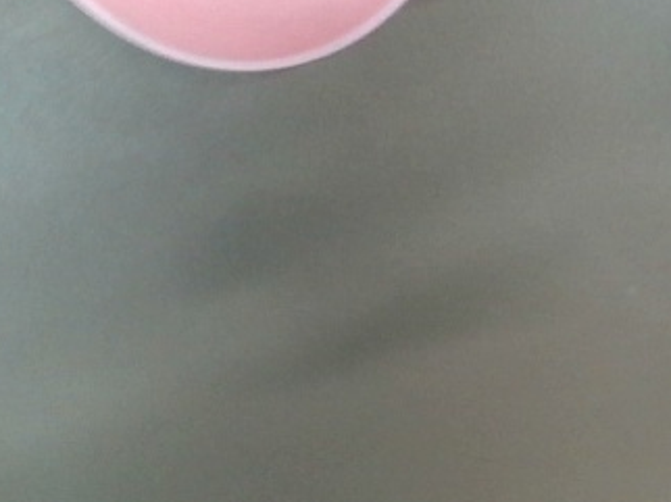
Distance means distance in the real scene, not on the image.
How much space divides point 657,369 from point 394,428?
116 mm

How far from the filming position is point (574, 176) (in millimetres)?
293

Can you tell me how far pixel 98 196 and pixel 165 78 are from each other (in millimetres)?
59

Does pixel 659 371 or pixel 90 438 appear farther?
pixel 90 438

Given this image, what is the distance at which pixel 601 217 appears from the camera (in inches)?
11.70

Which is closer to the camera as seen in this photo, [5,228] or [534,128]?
[534,128]

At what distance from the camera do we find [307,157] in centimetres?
31.2

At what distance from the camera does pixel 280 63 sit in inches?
9.99

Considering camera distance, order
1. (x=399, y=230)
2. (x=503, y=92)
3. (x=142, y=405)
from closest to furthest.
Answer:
(x=503, y=92) → (x=399, y=230) → (x=142, y=405)

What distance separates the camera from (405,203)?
0.312 meters

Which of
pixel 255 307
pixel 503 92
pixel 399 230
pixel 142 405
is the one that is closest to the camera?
pixel 503 92

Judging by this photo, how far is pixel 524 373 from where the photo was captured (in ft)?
1.091

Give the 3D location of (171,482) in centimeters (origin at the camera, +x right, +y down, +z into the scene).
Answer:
(-7.5, 10.9, 39.5)

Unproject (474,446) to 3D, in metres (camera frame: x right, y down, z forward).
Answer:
(0.062, 0.086, 0.353)

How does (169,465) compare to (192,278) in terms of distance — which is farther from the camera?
(169,465)

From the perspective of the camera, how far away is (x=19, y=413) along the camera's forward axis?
1.293 ft

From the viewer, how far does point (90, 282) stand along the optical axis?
0.356 meters

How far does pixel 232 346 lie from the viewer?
0.356m

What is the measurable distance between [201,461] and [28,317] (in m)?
0.100

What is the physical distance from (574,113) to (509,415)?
13.5 cm

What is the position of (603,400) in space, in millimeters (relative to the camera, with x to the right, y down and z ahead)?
(113, 63, 330)

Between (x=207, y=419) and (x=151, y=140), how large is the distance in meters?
0.130

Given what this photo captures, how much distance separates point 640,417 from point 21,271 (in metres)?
0.269
